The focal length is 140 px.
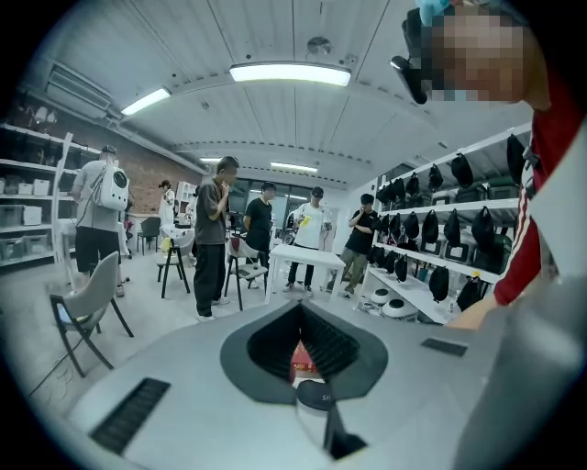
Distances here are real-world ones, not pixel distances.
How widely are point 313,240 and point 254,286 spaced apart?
116.2 cm

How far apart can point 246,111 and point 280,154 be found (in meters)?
1.414

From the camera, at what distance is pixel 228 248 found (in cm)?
157.2

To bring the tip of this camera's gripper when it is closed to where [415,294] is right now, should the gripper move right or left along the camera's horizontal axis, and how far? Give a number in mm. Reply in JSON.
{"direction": "right", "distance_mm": 1112}

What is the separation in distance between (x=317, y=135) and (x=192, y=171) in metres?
4.640

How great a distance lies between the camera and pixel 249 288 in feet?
6.420

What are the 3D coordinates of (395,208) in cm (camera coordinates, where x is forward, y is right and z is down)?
(158.9, 130.4, -32.3)

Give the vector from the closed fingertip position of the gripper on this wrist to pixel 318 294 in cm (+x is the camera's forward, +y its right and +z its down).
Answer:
(205.6, 35.5, 95.5)

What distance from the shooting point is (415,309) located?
121.9 centimetres

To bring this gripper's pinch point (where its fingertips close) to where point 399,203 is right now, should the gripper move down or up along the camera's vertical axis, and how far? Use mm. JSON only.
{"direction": "up", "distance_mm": 436}

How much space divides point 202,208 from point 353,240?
2.056 metres

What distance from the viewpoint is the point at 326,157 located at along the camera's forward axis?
3.053 m

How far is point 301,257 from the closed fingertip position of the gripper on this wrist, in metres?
1.344

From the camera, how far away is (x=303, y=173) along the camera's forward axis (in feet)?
15.152

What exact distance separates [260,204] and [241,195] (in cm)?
379.5

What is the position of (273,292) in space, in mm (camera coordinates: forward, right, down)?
(2055, -359, 926)

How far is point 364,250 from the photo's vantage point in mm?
2029

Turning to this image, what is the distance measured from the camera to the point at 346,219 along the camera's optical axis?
465.5 cm

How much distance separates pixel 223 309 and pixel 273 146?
343.0 centimetres

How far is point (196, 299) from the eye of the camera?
1057 mm

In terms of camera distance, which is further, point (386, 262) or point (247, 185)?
point (247, 185)

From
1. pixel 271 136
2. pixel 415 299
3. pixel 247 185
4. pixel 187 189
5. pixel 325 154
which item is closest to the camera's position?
pixel 415 299

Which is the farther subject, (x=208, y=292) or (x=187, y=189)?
(x=187, y=189)

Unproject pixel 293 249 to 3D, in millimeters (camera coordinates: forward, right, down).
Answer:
(1775, -48, 206)

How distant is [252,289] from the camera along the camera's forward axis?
6.430ft

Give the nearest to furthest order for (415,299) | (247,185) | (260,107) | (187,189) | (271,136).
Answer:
(415,299) → (260,107) → (271,136) → (187,189) → (247,185)

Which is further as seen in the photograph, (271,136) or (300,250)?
(271,136)
